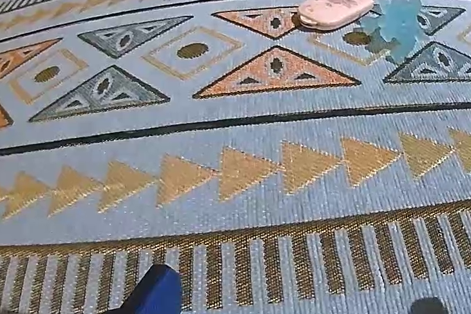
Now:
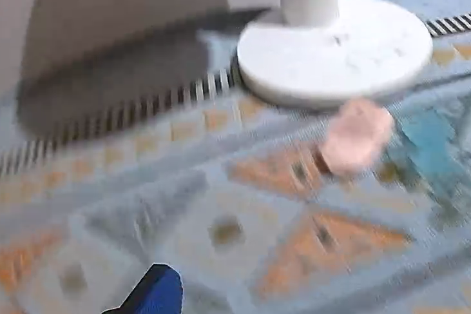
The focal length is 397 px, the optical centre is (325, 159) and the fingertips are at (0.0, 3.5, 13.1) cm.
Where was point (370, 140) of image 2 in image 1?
[346, 9]
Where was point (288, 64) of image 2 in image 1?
out of view
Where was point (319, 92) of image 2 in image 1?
out of view
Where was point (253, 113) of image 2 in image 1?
out of view
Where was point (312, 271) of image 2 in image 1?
[254, 85]
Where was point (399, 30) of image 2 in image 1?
out of view
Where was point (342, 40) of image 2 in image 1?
out of view
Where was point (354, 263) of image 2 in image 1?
[295, 86]
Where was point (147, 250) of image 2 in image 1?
[122, 58]
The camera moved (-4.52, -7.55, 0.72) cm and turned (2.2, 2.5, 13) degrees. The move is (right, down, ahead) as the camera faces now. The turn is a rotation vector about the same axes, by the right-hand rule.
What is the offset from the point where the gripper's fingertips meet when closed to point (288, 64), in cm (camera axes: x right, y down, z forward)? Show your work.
Same point in image 1: out of view, so can't triangulate
Depth by eye ≈ 28.6 cm
Right of the camera ≈ -2.7 cm
Down from the camera ≈ -7.0 cm
From the fingertips = (right, down, depth) - fingertips = (-2.7, -7.0, 28.6) - (0.0, 3.5, 13.1) = (-2.7, -10.5, 15.5) cm
Between the fingers? no
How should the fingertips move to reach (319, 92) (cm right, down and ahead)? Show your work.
Same point in image 1: out of view, so can't triangulate
Depth by eye ≈ 26.3 cm
Right of the camera = (x - centre x) · depth / focal length = (319 - 325) · 26.3 / 397 = -0.4 cm
Down from the camera = (y - centre y) · depth / focal length = (92 - 159) · 26.3 / 397 = -4.4 cm
From the fingertips = (right, down, depth) - fingertips = (-0.4, -4.4, 26.3) - (0.0, 3.5, 13.1) = (-0.4, -7.9, 13.2) cm
Between the fingers? no
